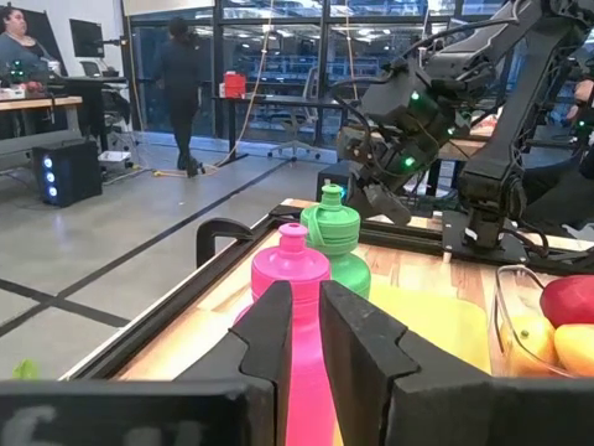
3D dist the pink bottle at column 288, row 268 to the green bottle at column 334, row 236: 9.0 centimeters
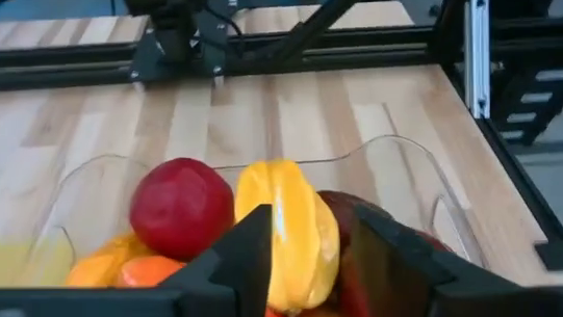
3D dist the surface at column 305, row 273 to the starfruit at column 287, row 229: 2.5 centimeters
